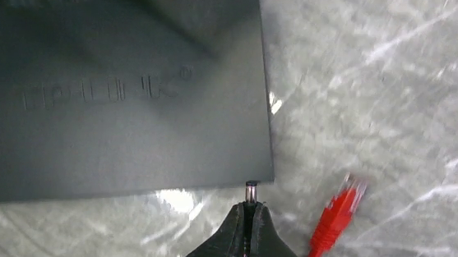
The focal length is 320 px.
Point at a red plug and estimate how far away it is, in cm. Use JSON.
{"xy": [336, 215], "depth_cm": 16.0}
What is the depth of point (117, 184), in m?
0.145
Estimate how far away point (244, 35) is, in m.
0.140
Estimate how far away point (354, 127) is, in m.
0.168
